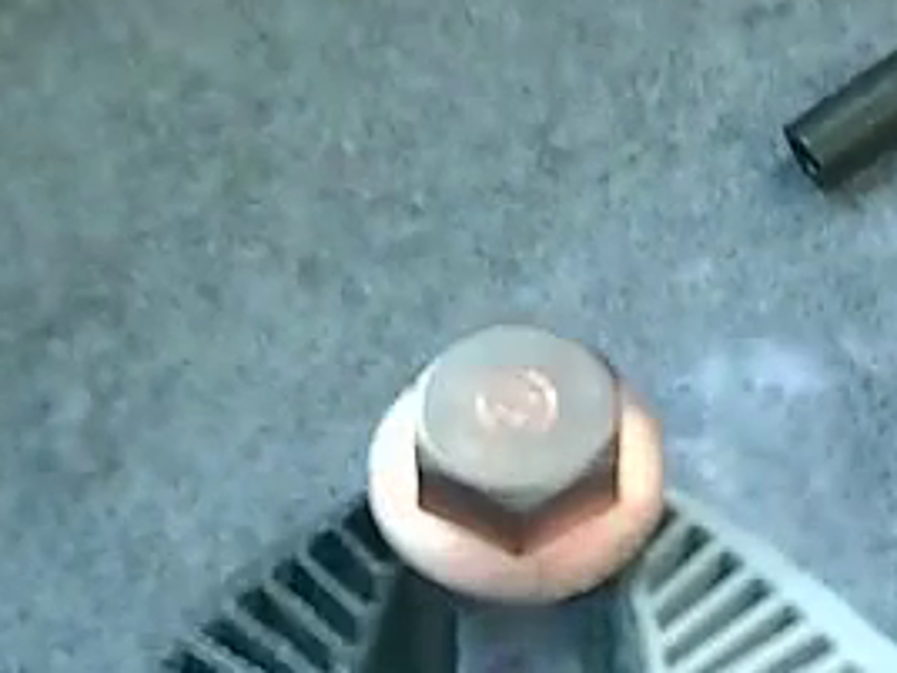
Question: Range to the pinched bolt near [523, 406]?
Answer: Close to 11 cm.

